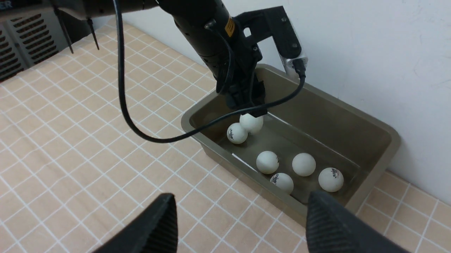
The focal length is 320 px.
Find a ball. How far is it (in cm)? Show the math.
Location: (331, 180)
Edge pixels: (322, 171), (339, 188)
Size in pixels = √((339 − 322)² + (188 − 171)²) = 24 px
Physical size ≈ 3.9 cm
Depth = focal length × physical size ÷ size in pixels = 320 × 3.9 ÷ 24 = 52.0 cm
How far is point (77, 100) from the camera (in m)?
0.692
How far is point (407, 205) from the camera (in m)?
0.531
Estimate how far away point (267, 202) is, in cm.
53.1
